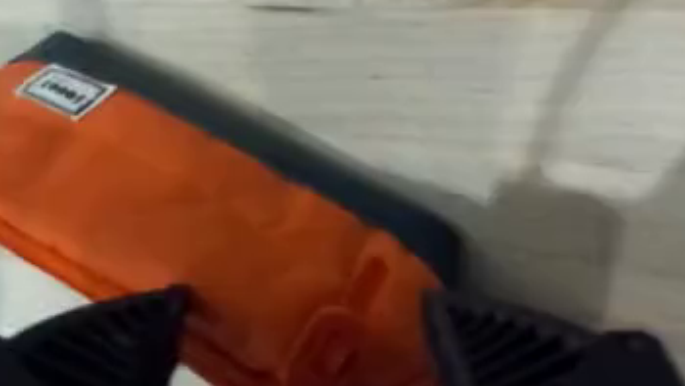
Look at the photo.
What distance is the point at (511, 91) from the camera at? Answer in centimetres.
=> 23.6 centimetres
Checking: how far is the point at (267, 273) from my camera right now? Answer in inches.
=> 8.5 inches
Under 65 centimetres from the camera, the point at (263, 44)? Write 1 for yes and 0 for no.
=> 1
